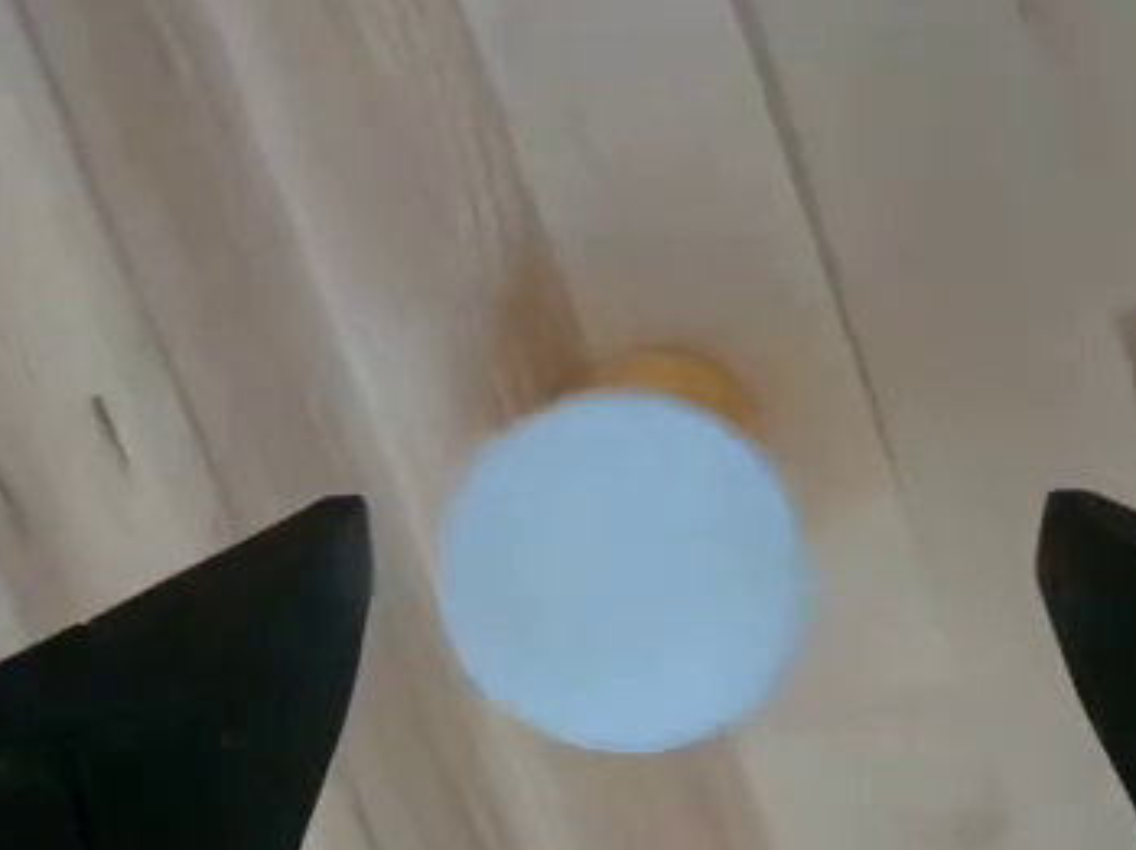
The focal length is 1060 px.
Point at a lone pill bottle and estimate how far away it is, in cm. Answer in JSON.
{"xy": [620, 568], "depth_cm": 12.7}
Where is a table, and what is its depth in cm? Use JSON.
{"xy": [1036, 56], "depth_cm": 17.5}
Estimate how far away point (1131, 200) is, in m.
0.177
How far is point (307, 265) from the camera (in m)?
0.193
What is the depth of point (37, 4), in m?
0.192
